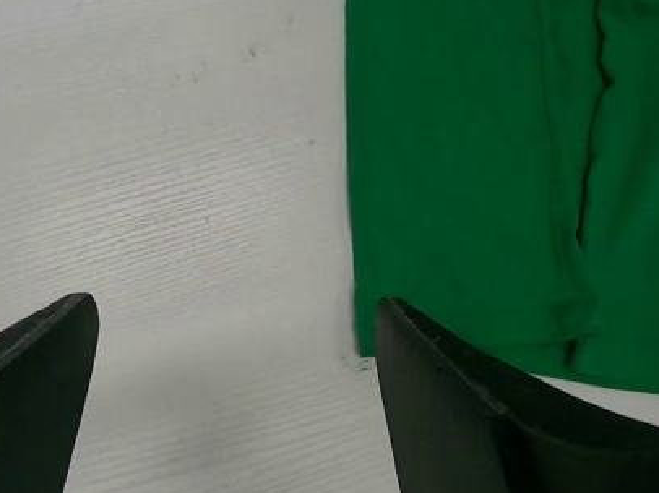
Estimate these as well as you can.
What depth does the camera see pixel (x=635, y=320) at?

Approx. 39.7cm.

the depth at pixel (x=351, y=111)?

Approx. 36.9cm.

Compute the norm of the vector from pixel (x=338, y=73) to pixel (x=635, y=320).

Approx. 22.9cm.

I need the actual distance from pixel (x=351, y=111) to pixel (x=383, y=216), not the on-screen one.

Approx. 6.4cm.

